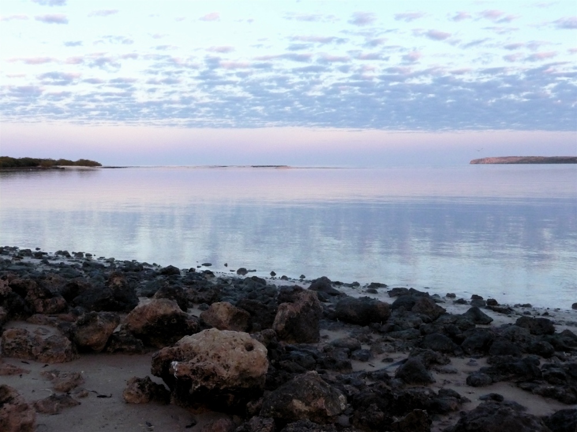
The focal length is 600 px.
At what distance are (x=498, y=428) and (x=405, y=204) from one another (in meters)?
26.4

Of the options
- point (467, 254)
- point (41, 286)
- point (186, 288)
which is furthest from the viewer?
point (467, 254)

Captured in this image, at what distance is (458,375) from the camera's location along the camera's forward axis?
6367 millimetres

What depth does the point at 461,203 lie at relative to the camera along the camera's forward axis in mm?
30938

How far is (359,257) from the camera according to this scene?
15.5 meters

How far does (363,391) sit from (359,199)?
28.6 metres

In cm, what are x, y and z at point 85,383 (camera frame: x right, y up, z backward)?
(-191, -158, -561)

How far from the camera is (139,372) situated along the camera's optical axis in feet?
19.8

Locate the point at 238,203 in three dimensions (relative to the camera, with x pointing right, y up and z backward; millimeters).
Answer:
(-2599, 639, -30750)

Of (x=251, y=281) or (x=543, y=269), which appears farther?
(x=543, y=269)

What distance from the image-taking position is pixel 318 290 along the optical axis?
10.9 metres

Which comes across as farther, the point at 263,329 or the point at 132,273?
the point at 132,273

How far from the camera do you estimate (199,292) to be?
9.69 meters

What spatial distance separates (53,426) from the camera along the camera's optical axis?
4.71 metres

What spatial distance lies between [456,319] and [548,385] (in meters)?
2.36

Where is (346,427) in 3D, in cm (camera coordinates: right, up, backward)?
(48, -175, -492)

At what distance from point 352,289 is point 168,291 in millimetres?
4553

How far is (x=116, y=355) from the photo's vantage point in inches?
253

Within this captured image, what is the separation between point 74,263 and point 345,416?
34.9ft

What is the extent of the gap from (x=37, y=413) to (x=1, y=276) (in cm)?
409

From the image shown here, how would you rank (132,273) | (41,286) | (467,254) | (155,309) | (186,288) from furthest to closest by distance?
(467,254) → (132,273) → (186,288) → (41,286) → (155,309)

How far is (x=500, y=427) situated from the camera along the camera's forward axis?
4.28 meters

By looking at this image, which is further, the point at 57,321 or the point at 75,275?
the point at 75,275
